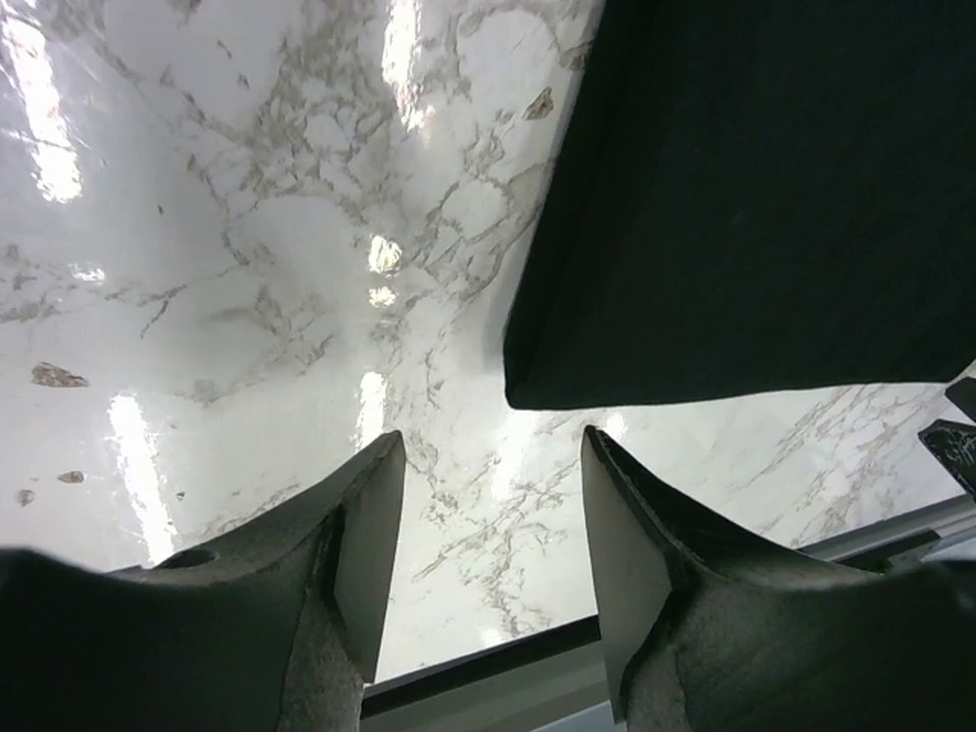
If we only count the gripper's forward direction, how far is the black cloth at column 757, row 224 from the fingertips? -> The black cloth at column 757, row 224 is 6.2 centimeters ahead.
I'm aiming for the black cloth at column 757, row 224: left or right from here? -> I'd say right.
